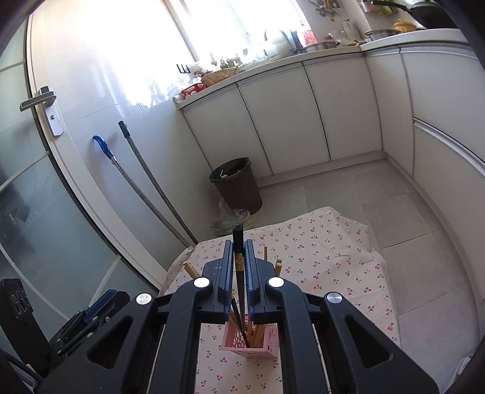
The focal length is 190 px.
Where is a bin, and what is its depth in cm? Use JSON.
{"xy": [233, 178], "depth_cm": 97.6}
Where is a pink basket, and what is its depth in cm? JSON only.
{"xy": [233, 342], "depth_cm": 25.7}
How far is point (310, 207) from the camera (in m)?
0.97
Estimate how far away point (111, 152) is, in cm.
54.3
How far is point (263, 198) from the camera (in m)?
1.23
